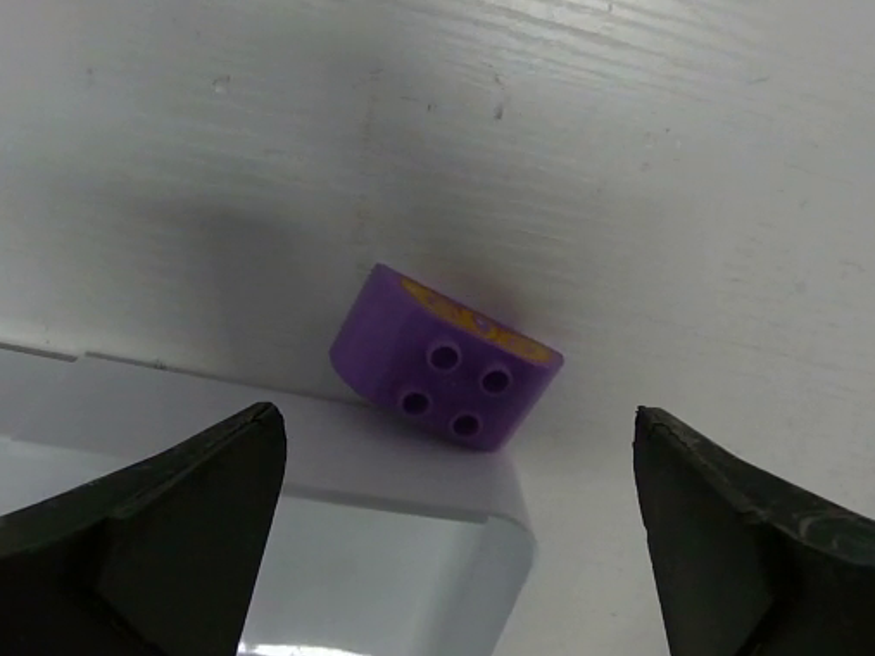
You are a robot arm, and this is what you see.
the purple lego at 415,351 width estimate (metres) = 0.03
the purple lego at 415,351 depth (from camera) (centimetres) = 18
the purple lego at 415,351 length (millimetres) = 57
